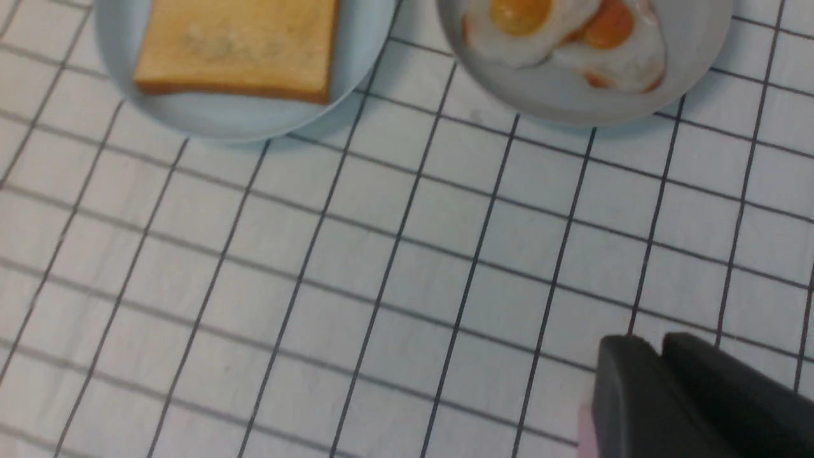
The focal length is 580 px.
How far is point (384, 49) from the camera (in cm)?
38.1
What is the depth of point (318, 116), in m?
0.349
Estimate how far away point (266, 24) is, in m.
0.350
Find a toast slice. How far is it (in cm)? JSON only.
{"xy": [233, 46], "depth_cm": 34.4}
